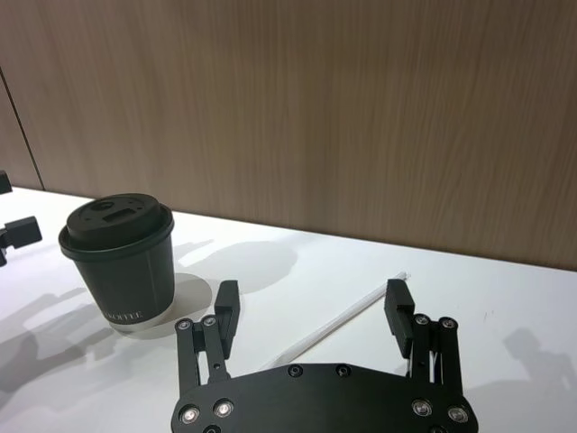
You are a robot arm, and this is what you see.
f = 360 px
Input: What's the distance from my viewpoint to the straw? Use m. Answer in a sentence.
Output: From the viewpoint of this photo, the straw is 0.318m away.
